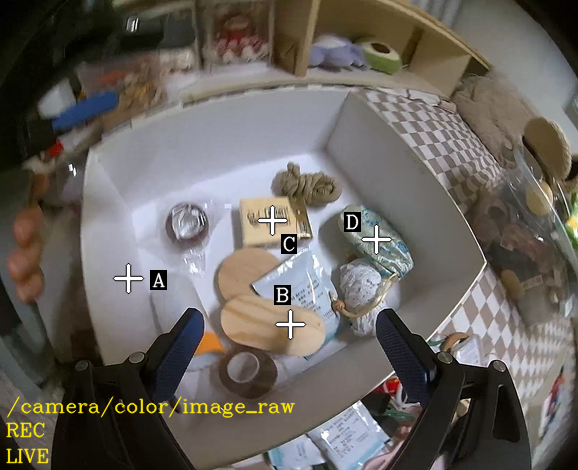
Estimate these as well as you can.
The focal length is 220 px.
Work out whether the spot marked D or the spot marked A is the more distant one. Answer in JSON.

{"estimate": "spot marked D"}

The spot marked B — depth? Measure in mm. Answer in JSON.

{"estimate_mm": 181}

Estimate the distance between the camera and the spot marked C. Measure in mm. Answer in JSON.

{"estimate_mm": 232}

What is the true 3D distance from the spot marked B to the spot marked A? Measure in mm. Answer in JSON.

{"estimate_mm": 154}

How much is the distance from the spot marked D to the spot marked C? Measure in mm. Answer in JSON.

{"estimate_mm": 120}

